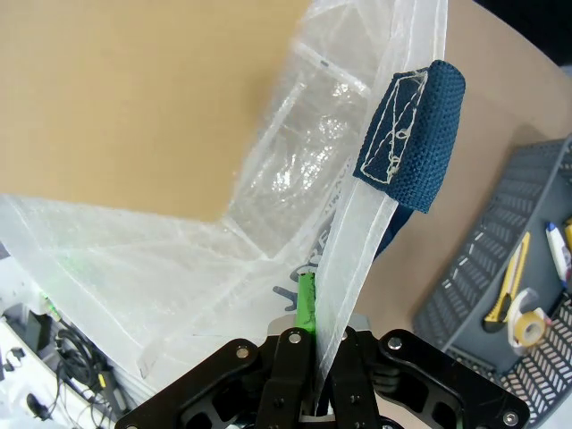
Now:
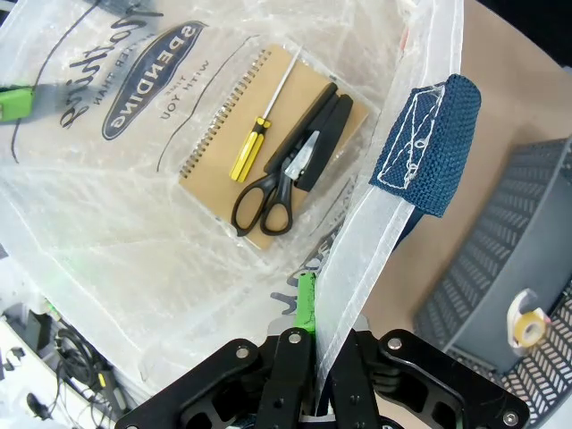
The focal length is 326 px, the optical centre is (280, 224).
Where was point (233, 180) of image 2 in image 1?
moved
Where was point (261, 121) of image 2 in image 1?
moved
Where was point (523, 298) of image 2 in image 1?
[523, 298]
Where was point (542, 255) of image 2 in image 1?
[541, 255]
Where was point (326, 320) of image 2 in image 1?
[325, 320]
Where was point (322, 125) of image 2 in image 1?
moved
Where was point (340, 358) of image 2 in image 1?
[338, 358]
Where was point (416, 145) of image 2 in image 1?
moved
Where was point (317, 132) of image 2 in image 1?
moved
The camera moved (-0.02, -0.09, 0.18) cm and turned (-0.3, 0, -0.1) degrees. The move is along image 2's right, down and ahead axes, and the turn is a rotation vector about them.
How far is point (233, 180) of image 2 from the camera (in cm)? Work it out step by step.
Match in image 1: it moved, so can't triangulate
Estimated depth: about 28.0 cm
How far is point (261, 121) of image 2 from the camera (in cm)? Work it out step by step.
Match in image 1: it moved, so can't triangulate
Estimated depth: about 26.2 cm
